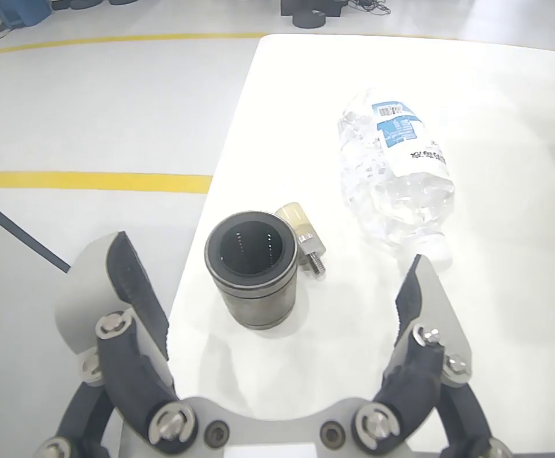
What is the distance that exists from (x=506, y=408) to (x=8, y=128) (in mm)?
2172

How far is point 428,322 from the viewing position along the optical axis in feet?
0.285

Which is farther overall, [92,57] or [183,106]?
[92,57]

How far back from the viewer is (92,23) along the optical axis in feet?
7.651

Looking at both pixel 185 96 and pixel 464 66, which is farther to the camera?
pixel 185 96

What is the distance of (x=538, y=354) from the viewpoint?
0.174m

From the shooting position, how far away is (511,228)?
23.7 cm

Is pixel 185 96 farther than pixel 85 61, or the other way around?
pixel 85 61

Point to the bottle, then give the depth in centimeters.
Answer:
(396,173), 20.8 centimeters

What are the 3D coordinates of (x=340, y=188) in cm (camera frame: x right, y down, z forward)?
(6.1, -3.9, 26.9)

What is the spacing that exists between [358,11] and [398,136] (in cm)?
276.0

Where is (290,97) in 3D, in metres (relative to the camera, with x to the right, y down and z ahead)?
(0.017, -0.174, 0.371)

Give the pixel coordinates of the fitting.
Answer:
(304, 233)

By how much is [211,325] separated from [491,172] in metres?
0.310

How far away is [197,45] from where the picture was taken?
1.935m

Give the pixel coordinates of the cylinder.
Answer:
(251, 270)

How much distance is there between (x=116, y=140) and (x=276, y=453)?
1.573 meters

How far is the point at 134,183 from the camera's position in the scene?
45.50 inches

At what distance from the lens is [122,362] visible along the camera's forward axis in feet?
0.232

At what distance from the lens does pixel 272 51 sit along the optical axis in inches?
18.08
